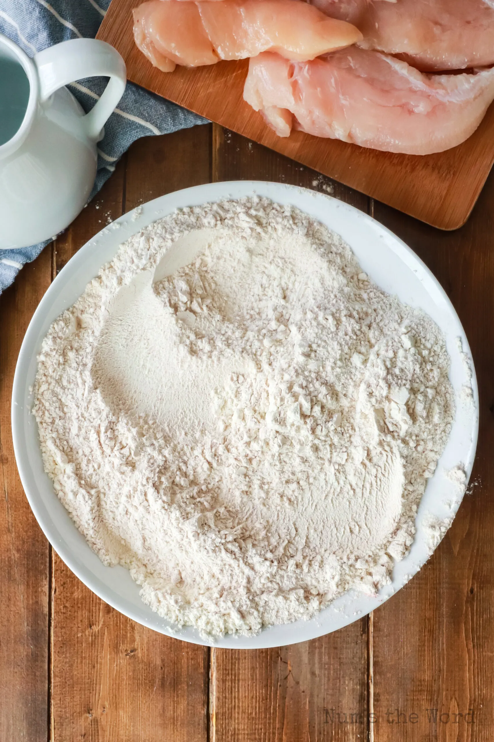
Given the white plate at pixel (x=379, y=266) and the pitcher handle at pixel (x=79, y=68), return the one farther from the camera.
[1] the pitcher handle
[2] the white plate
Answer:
[2]
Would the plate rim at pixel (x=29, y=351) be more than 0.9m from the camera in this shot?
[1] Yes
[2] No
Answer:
[2]
